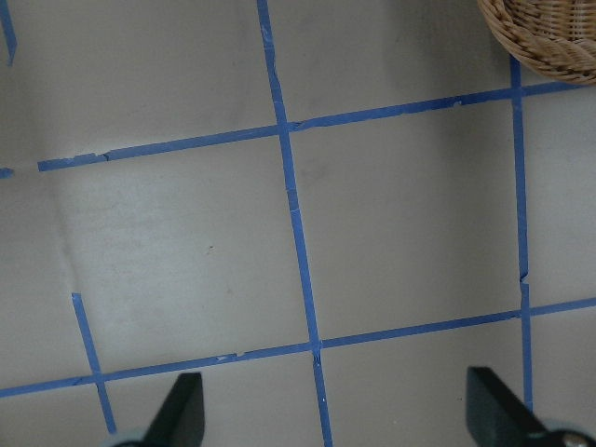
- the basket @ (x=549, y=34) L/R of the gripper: right
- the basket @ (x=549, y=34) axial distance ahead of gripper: 273mm
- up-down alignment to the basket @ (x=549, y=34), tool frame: up: 208mm
